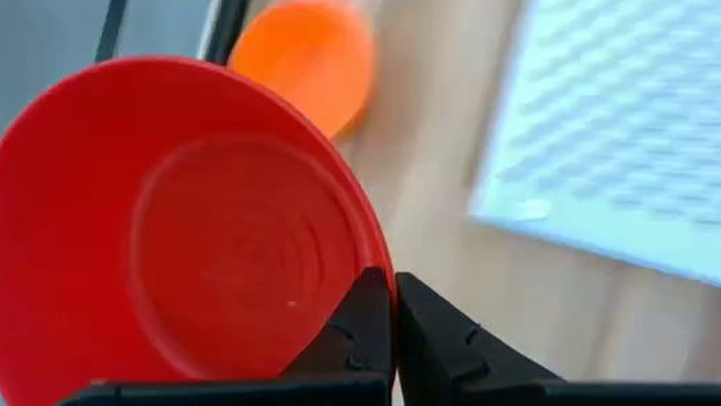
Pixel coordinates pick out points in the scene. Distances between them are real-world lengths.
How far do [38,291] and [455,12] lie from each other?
0.33 metres

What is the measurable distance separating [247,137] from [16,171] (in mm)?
62

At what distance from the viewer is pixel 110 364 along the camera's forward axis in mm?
136

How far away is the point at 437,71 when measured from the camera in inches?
13.84

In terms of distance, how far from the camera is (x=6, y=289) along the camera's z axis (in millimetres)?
122

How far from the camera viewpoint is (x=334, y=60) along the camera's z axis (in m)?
0.36

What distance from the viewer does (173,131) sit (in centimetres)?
13.1

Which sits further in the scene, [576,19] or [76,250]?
[576,19]

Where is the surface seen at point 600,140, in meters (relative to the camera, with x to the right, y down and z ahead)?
(0.105, -0.027, 0.193)

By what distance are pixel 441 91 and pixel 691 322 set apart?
23.7 cm

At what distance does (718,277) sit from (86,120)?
0.765 feet

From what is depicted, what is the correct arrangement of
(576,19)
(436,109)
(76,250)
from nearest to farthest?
(76,250), (576,19), (436,109)

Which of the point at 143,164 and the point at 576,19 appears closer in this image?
the point at 143,164

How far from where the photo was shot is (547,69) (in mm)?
201

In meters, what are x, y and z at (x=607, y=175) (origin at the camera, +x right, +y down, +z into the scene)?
(0.107, -0.012, 0.191)

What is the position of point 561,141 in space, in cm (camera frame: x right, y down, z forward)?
(9.0, -2.7, 19.7)

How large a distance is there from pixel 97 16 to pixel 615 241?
188.0 centimetres

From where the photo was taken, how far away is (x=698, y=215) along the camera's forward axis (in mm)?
181

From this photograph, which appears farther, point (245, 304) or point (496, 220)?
point (496, 220)

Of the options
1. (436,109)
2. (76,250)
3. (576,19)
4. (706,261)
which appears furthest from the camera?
(436,109)

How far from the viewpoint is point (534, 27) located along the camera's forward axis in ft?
0.67

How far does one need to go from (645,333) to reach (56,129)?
34.8cm

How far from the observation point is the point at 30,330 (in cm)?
12.5
